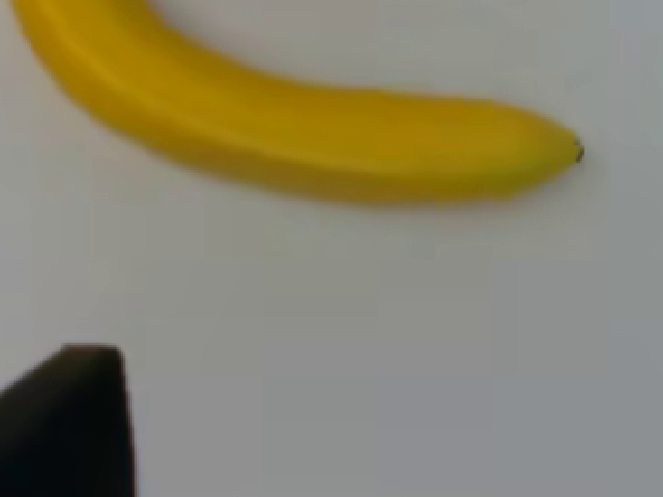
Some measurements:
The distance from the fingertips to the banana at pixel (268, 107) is 22.6 centimeters.
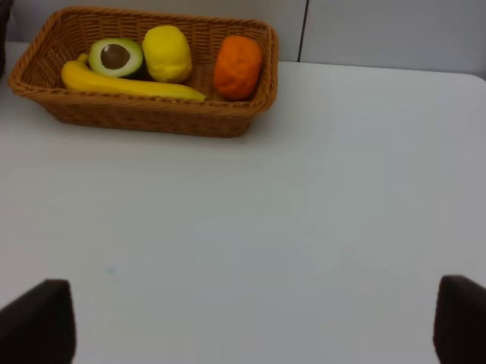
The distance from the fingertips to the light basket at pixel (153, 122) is 44.0 centimeters.
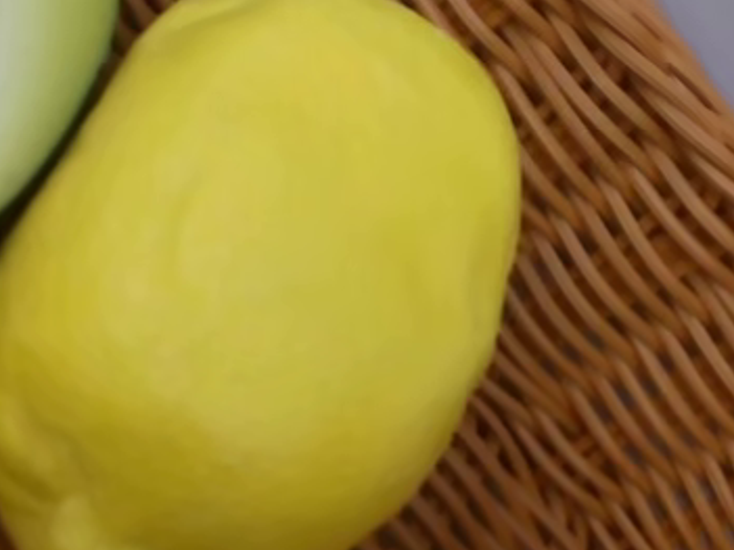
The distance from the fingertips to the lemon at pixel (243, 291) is 3.1 centimeters.
